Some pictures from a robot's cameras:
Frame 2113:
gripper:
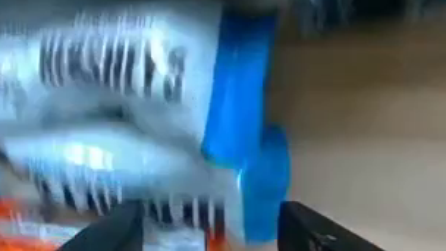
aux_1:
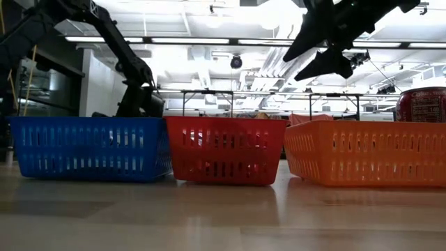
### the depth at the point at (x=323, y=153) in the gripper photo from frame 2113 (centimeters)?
In camera coordinates, the point at (x=323, y=153) in the gripper photo from frame 2113 has a depth of 10.8 cm.

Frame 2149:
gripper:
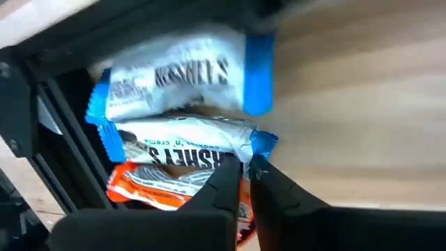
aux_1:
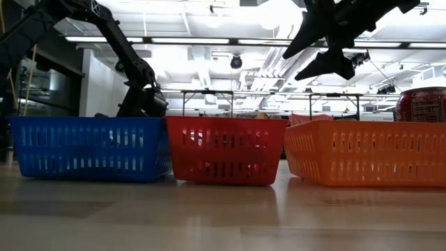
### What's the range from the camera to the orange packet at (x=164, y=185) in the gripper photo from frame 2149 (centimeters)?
The distance from the camera to the orange packet at (x=164, y=185) in the gripper photo from frame 2149 is 12.1 cm.

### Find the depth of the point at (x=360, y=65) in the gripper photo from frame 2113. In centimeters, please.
The point at (x=360, y=65) in the gripper photo from frame 2113 appears at a camera distance of 10.0 cm.

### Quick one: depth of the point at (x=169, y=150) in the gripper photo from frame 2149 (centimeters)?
Seen from the camera, the point at (x=169, y=150) in the gripper photo from frame 2149 lies at a depth of 11.5 cm.

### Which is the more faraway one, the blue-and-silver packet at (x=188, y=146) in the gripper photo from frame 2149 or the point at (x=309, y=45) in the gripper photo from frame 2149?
Of the pair the blue-and-silver packet at (x=188, y=146) in the gripper photo from frame 2149 and the point at (x=309, y=45) in the gripper photo from frame 2149, the one farther out is the blue-and-silver packet at (x=188, y=146) in the gripper photo from frame 2149.

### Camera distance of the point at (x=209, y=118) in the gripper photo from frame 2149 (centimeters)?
The distance between the lens and the point at (x=209, y=118) in the gripper photo from frame 2149 is 10.5 cm.

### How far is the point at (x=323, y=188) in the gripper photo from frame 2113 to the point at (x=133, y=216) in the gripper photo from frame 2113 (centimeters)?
Between the point at (x=323, y=188) in the gripper photo from frame 2113 and the point at (x=133, y=216) in the gripper photo from frame 2113, the distance is 4.5 cm.

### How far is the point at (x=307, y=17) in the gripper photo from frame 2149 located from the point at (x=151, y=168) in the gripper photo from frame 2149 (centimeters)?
In the real scene, the point at (x=307, y=17) in the gripper photo from frame 2149 and the point at (x=151, y=168) in the gripper photo from frame 2149 are separated by 10.6 cm, point to point.

